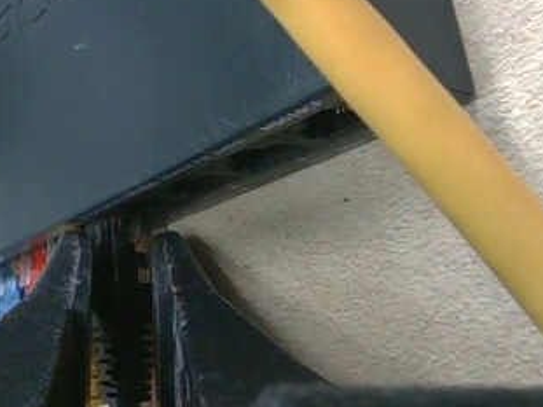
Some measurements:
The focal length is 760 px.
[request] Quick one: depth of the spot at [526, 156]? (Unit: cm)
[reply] Approx. 10.2 cm.
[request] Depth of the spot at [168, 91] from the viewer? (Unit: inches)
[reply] Approx. 4.6 in.
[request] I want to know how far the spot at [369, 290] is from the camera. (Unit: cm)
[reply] Approx. 11.8 cm.
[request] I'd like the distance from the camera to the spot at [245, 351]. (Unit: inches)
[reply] Approx. 3.5 in.
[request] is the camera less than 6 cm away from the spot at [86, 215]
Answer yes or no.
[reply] No.
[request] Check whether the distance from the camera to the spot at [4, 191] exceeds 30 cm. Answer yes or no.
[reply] No.
